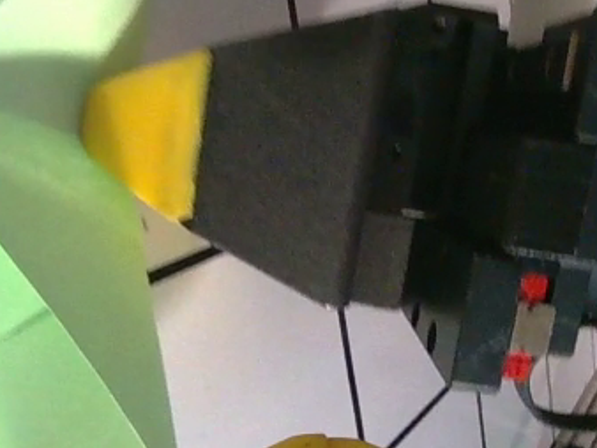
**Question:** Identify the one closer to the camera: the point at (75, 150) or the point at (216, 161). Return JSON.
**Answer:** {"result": "point at (216, 161)"}

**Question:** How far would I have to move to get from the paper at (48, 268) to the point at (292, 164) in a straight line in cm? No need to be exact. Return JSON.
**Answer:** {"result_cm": 6}

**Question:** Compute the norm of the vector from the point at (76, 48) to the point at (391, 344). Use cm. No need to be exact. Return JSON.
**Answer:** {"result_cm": 16}

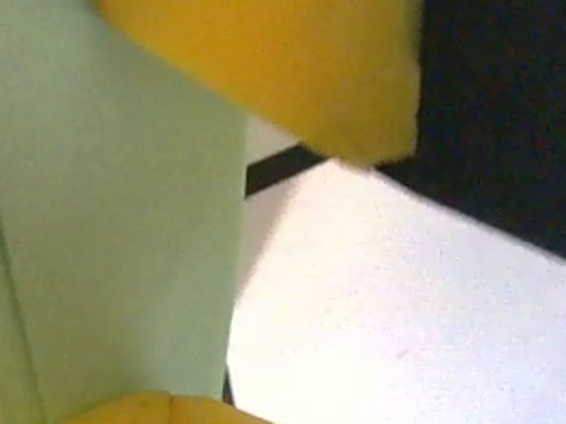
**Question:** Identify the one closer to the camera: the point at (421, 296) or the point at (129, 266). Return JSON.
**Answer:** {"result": "point at (129, 266)"}

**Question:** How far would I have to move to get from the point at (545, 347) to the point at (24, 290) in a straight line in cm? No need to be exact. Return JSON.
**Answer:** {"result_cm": 11}

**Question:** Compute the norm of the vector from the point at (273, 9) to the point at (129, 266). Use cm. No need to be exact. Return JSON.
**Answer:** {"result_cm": 4}

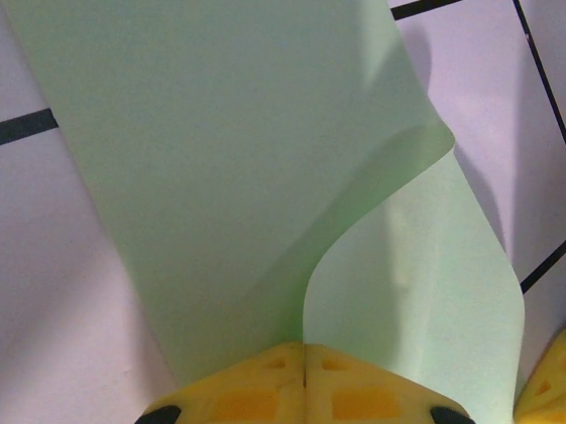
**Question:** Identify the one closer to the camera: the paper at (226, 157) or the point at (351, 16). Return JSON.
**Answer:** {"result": "paper at (226, 157)"}

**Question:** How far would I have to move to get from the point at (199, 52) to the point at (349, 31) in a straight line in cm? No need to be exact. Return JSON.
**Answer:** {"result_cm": 5}

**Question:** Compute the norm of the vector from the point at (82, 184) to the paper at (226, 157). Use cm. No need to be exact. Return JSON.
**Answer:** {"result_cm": 3}

